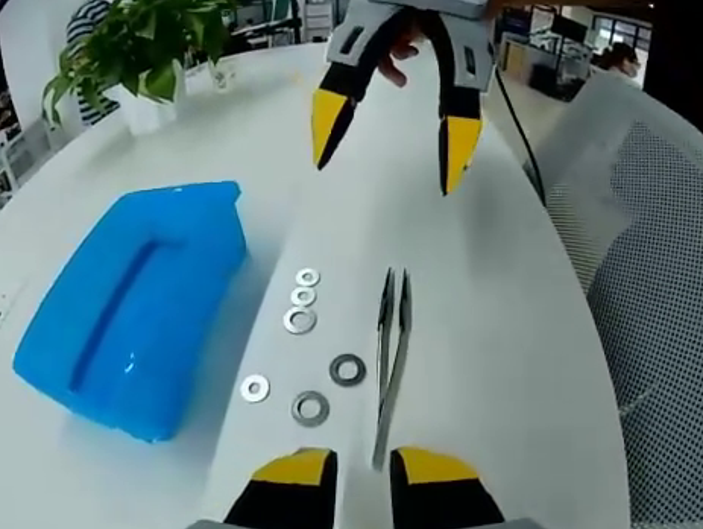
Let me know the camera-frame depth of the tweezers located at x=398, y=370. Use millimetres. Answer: The camera is 162 millimetres from the tweezers located at x=398, y=370.
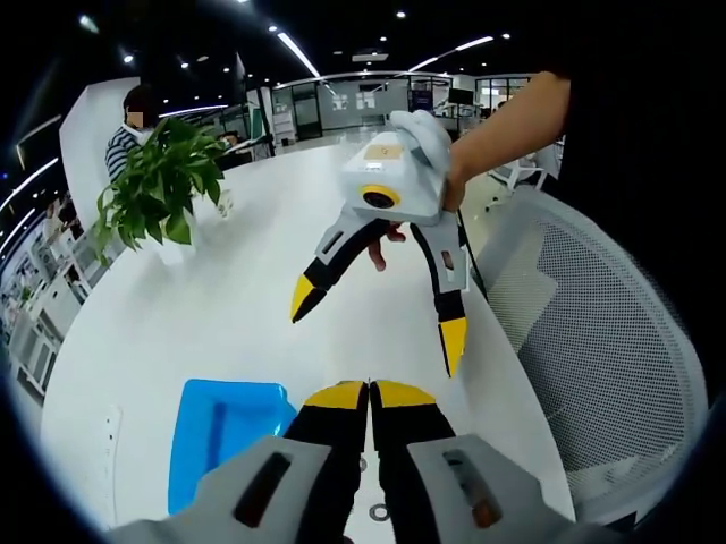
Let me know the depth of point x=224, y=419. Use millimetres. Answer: The camera is 195 millimetres from point x=224, y=419.
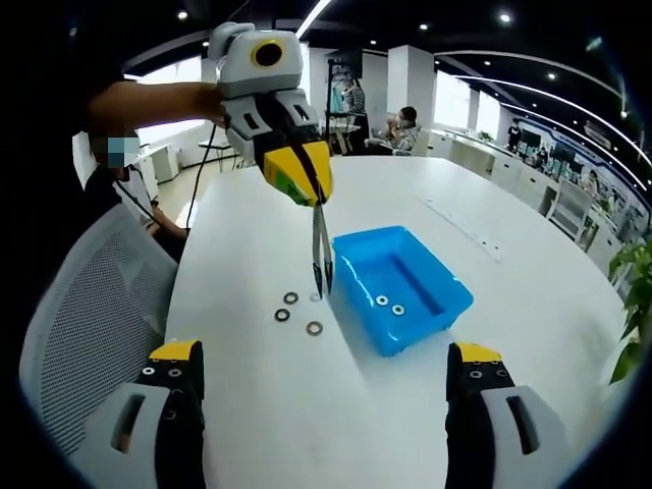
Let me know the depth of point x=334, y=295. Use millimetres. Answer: The camera is 280 millimetres from point x=334, y=295.
